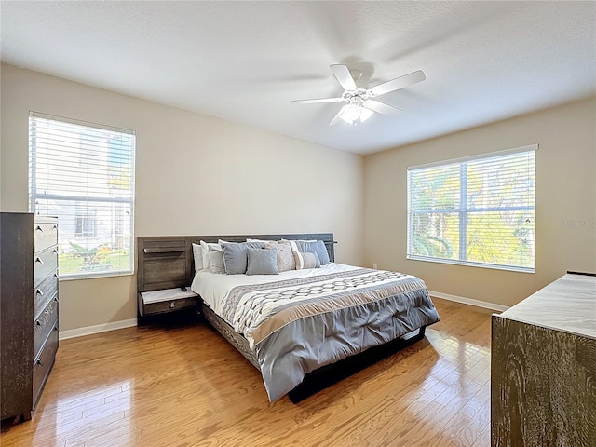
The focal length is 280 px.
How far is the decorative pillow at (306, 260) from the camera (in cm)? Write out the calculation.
Endpoints: (294, 260), (319, 260)
Physical size ≈ 34.5 cm
Apparent size = 319 - 294 = 25 px
Depth = focal length × physical size / apparent size = 280 × 34.5 / 25 = 386.4 cm
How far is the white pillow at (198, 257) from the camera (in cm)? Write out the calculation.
Endpoints: (196, 243), (198, 271)
Physical size ≈ 37.3 cm
Apparent size = √((198 - 196)² + (271 - 243)²) = 28 px
Depth = focal length × physical size / apparent size = 280 × 37.3 / 28 = 373.0 cm
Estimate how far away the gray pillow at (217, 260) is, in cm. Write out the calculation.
Endpoints: (213, 249), (218, 273)
Physical size ≈ 29.9 cm
Apparent size = √((218 - 213)² + (273 - 249)²) = 25 px
Depth = focal length × physical size / apparent size = 280 × 29.9 / 25 = 334.9 cm
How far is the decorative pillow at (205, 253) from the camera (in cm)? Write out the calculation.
Endpoints: (203, 240), (203, 268)
Physical size ≈ 35.9 cm
Apparent size = 268 - 240 = 28 px
Depth = focal length × physical size / apparent size = 280 × 35.9 / 28 = 359.0 cm
